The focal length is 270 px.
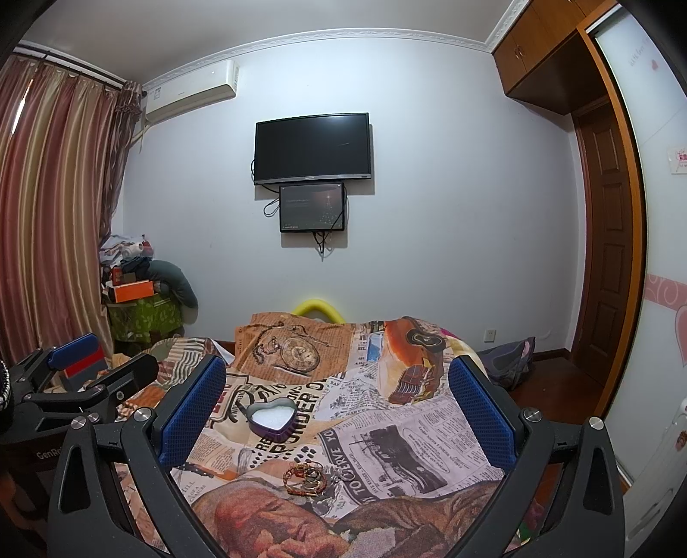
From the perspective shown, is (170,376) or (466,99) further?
(466,99)

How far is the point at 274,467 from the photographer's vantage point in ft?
0.995

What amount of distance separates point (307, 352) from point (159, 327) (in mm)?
1282

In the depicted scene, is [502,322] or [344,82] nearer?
[344,82]

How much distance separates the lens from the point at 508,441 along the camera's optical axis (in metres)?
0.061

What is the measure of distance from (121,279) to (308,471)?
173.2 centimetres

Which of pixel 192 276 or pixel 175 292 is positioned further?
pixel 192 276

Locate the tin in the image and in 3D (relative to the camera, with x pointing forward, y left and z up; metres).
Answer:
(272, 419), at (0.447, 0.134, -0.269)

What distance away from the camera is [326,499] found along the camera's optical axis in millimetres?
244

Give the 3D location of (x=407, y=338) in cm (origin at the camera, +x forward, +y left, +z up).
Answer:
(90.6, -22.7, -20.7)

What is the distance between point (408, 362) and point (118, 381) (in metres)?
0.779

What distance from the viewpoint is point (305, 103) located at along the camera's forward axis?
1500 mm

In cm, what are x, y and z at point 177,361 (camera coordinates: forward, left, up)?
(103.1, 77.6, -38.5)

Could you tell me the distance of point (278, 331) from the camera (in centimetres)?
85.7

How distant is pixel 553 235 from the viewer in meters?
1.504

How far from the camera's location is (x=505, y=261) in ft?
5.155

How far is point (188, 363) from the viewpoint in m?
1.028

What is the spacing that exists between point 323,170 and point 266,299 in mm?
912
